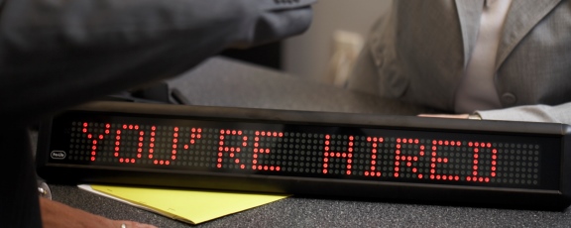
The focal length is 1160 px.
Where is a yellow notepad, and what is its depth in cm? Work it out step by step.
Position in the image: (186, 202)
Edge pixels: (79, 186), (285, 196)
Apparent size = sqrt((285 - 79)^2 + (196 - 186)^2) = 206 px
True size: about 26.0 cm
Distance from the camera = focal length * true size / apparent size = 1160 * 26.0 / 206 = 146.4 cm
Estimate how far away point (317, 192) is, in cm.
148.8
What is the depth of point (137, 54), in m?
1.015
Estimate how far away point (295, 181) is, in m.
1.485
